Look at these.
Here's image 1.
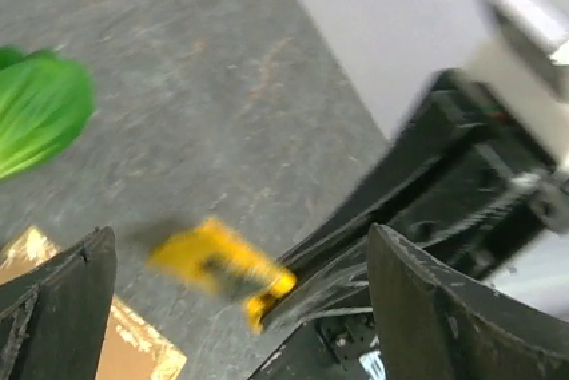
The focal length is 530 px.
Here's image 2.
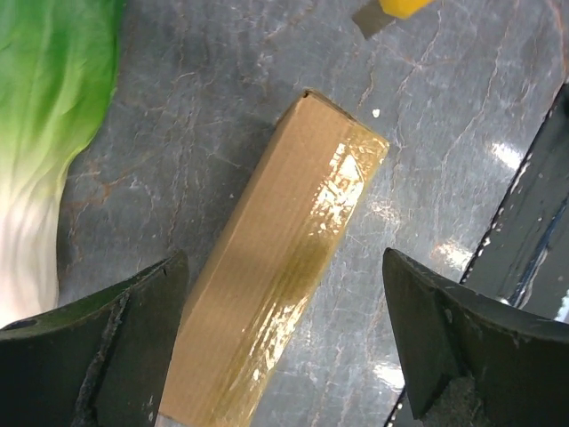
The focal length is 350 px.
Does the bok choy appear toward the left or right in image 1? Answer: left
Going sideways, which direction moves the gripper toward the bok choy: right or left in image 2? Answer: left
